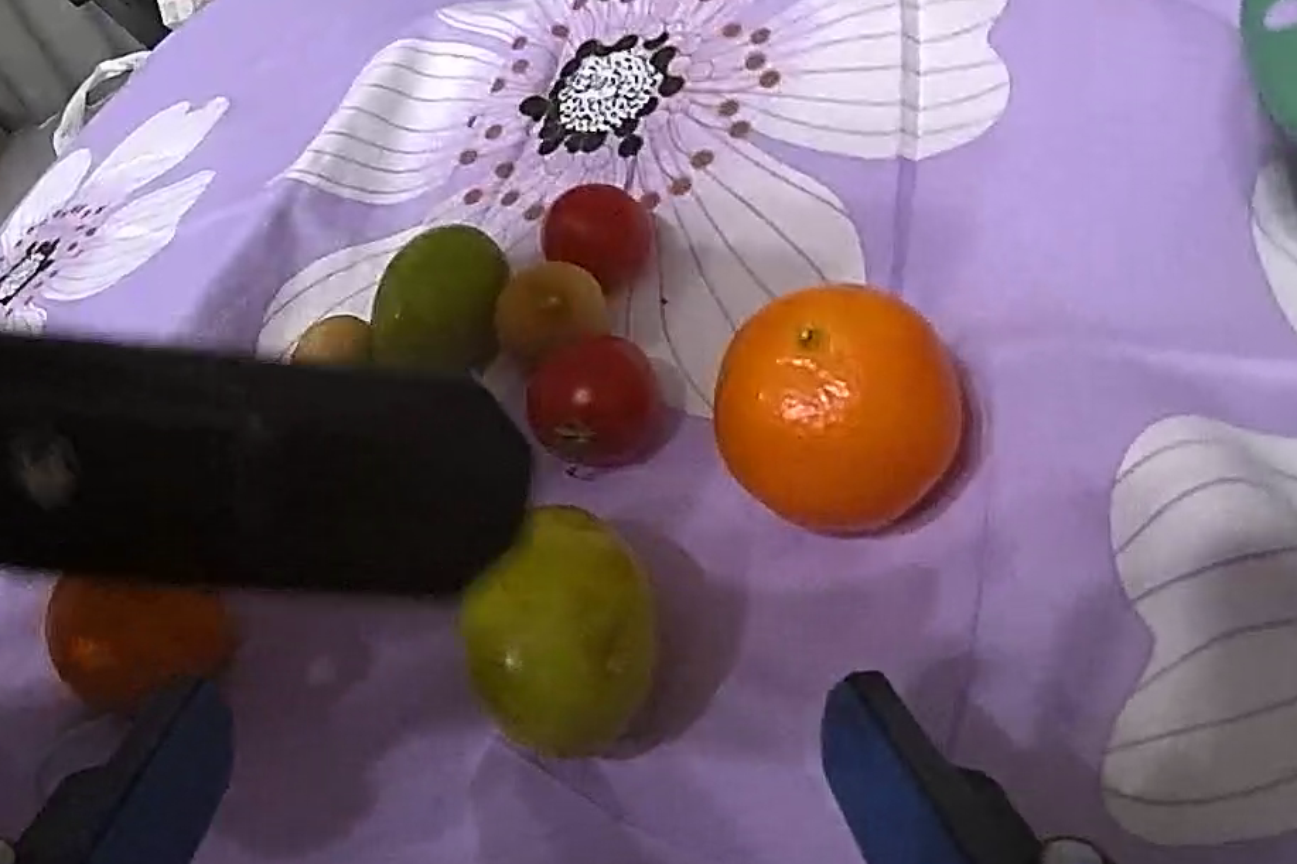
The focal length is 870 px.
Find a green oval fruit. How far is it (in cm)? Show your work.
Pixel: (559, 632)
Edges: (496, 723), (633, 556)
Size in pixels = √((633 − 496)² + (723 − 556)²) = 216 px
True size ≈ 3.5 cm
Distance from the camera = focal length × true size / size in pixels = 870 × 3.5 / 216 = 14.1 cm
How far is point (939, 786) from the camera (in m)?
0.081
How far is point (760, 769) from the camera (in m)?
0.130
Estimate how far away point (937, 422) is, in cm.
13.2
